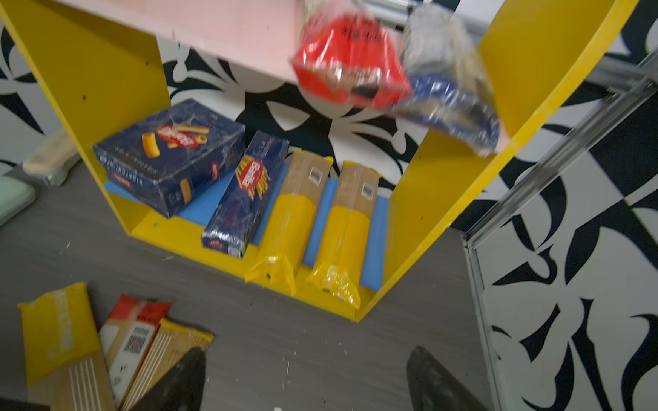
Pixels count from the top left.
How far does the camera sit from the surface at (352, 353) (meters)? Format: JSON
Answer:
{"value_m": 0.467}
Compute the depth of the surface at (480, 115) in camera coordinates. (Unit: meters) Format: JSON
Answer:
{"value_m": 0.189}
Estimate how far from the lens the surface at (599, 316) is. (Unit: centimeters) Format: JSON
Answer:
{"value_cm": 43.3}
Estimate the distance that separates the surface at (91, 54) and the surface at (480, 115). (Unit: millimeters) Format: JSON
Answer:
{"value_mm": 471}
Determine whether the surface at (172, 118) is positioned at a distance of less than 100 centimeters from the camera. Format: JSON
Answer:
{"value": true}
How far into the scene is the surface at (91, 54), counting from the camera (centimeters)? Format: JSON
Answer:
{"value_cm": 32.5}
